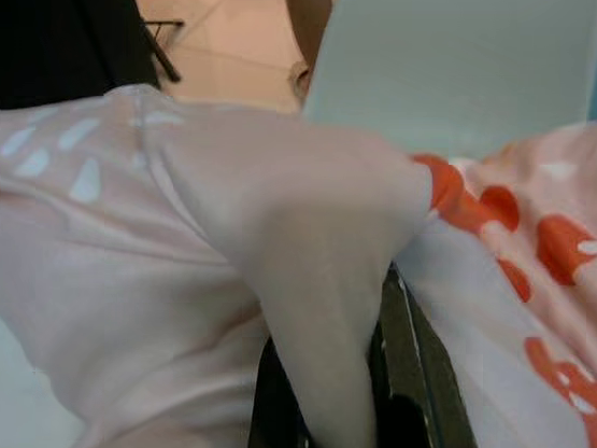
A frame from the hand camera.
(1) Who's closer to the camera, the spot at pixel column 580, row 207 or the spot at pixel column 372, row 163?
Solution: the spot at pixel column 372, row 163
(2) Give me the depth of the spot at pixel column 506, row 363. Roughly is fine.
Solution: approximately 9 cm
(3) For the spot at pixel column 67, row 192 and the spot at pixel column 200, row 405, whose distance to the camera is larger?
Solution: the spot at pixel column 67, row 192
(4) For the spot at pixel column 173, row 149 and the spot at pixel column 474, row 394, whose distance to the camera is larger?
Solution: the spot at pixel column 173, row 149
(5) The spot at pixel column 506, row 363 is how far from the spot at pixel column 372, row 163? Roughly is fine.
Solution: approximately 5 cm
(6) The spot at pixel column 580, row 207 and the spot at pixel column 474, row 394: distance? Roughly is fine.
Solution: approximately 10 cm
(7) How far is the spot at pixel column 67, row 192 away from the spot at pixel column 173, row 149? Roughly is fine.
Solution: approximately 4 cm
